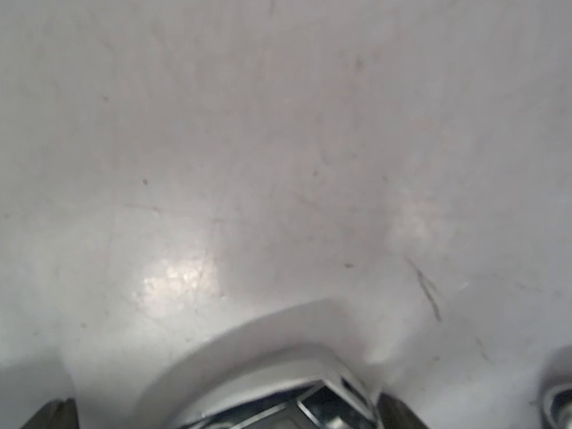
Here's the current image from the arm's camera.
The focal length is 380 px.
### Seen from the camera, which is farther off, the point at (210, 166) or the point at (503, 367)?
the point at (503, 367)

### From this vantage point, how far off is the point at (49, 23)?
about 5.1 centimeters

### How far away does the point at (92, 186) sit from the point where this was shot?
about 6.4 centimeters

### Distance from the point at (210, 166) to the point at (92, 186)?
about 2.2 centimeters

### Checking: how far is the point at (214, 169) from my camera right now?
about 6.5 centimeters

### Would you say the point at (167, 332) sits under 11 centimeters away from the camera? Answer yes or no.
yes

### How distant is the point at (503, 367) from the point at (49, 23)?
about 10.9 centimeters

